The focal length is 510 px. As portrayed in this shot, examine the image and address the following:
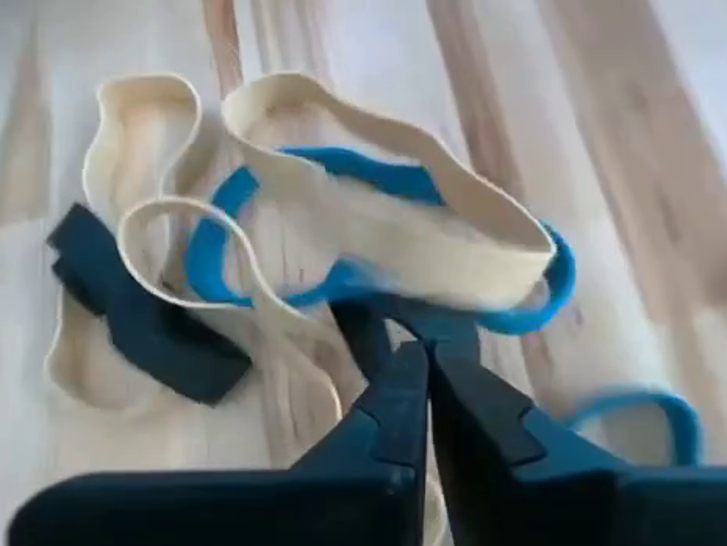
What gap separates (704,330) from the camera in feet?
0.539

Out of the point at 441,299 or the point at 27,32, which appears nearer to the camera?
the point at 441,299

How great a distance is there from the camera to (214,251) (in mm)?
197

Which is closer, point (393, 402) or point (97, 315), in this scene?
point (393, 402)

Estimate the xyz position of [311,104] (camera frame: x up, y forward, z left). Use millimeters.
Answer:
(71, 216, 22)

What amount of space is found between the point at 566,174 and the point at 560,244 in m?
0.030

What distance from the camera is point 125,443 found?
190 millimetres

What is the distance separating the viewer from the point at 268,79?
0.696 ft

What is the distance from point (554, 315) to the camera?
6.85 inches

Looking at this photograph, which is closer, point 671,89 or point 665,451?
point 665,451

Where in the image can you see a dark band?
(363,321)

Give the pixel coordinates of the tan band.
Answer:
(391,229)

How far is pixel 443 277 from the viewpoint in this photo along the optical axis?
0.167m

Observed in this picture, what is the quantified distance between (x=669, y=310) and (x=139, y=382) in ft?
0.635

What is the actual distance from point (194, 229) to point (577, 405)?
6.05 inches

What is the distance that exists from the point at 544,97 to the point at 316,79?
0.093m

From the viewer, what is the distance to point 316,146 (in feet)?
0.689

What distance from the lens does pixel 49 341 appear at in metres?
0.207

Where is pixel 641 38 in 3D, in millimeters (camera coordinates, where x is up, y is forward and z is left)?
(95, 199, -112)
